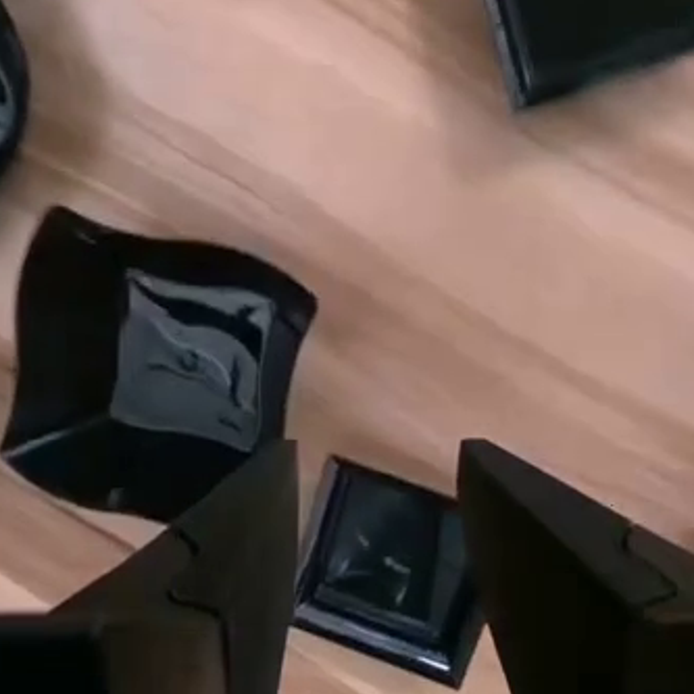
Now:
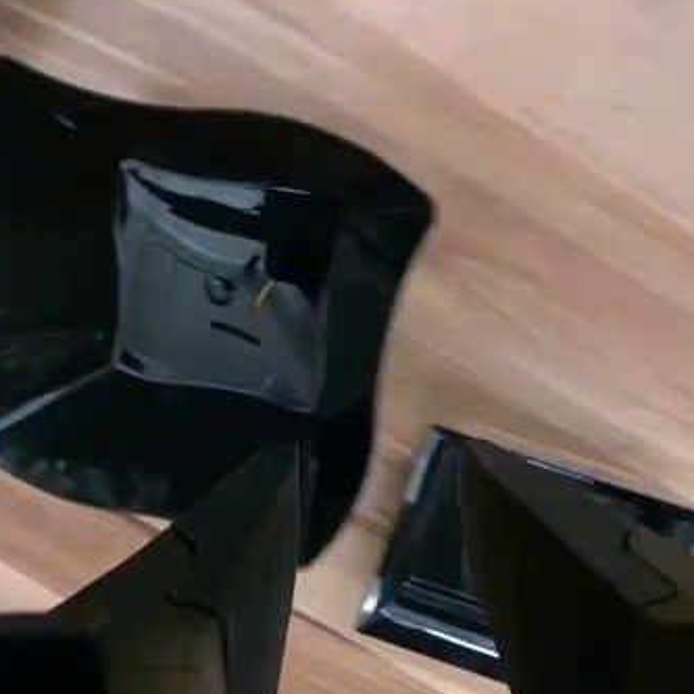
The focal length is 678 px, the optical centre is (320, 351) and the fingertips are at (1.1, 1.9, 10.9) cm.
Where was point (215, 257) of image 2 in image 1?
[186, 338]
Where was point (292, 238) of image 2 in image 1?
[236, 326]
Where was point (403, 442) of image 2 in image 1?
[312, 470]
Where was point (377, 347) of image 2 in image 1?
[291, 400]
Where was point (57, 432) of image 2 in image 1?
[62, 463]
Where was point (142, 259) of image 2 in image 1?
[136, 338]
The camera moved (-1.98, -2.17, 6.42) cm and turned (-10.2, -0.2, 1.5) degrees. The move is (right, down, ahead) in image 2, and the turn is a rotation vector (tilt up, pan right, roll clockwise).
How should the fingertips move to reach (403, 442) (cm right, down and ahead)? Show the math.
In image 1: (312, 470)
Lens distortion: small
Corrected for the turn = (312, 470) rotated by (10.2, 0.2, -1.5) degrees = (316, 348)
Disparity in y = 348 - 442 = -94 px
Pixels from centre = 348 - 351 = -3 px
Depth = (focal length * move down - pixels from centre * move ahead) / disparity = (678 * (-2.17) - (-3) * 6.42) / (-94) = (-1471.26 - (-19.26)) / (-94) = -1452 / (-94) = 15.4 cm
Right of the camera = (x - centre x) * depth / focal length = (403 - 320) * 15.4 / 678 = 1.9 cm
Down from the camera = (y - centre y) * depth / focal length = (442 - 351) * 15.4 / 678 = 2.1 cm
Offset = (right, down, depth) - fingertips = (1.9, 2.1, 15.4) - (1.1, 1.9, 10.9) = (0.8, 0.2, 4.5) cm
Would closing now pinch that exact spot? no
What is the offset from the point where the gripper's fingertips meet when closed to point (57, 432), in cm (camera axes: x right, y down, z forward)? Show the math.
In image 1: (62, 463)
Lens distortion: small
Corrected for the turn = (62, 463) rotated by (10.2, 0.2, -1.5) degrees = (70, 348)
Disparity in y = 348 - 432 = -84 px
Pixels from centre = 348 - 351 = -3 px
Depth = (focal length * move down - pixels from centre * move ahead) / disparity = (678 * (-2.17) - (-3) * 6.42) / (-84) = (-1471.26 - (-19.26)) / (-84) = -1452 / (-84) = 17.3 cm
Right of the camera = (x - centre x) * depth / focal length = (57 - 320) * 17.3 / 678 = -6.7 cm
Down from the camera = (y - centre y) * depth / focal length = (432 - 351) * 17.3 / 678 = 2.1 cm
Offset = (right, down, depth) - fingertips = (-6.7, 2.1, 17.3) - (1.1, 1.9, 10.9) = (-7.8, 0.2, 6.4) cm
Would closing now pinch that exact spot? no
